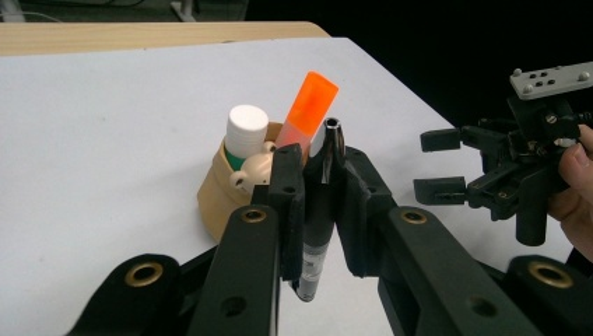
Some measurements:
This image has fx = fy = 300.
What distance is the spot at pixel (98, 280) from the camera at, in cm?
20.2 cm
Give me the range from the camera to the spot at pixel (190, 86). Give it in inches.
14.1 in
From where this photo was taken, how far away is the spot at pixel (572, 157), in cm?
21.9 cm
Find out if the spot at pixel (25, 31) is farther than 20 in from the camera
no
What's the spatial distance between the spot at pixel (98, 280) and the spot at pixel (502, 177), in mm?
309 mm
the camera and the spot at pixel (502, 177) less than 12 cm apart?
no
